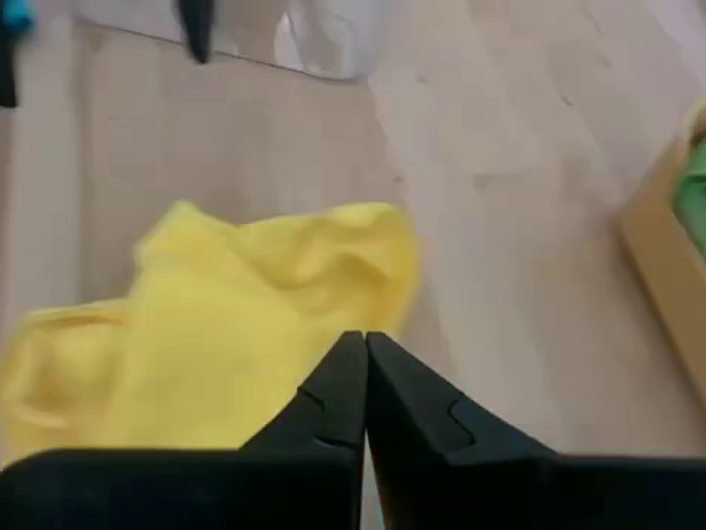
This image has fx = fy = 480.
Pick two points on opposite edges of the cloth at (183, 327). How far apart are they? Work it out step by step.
Actual size ≈ 17.5 cm
Edge pixels: (12, 338), (404, 313)
Size in the image = √((404 − 12)² + (338 − 313)²) = 393 px
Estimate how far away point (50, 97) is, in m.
0.308
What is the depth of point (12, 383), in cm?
20.4
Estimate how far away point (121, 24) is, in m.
0.333
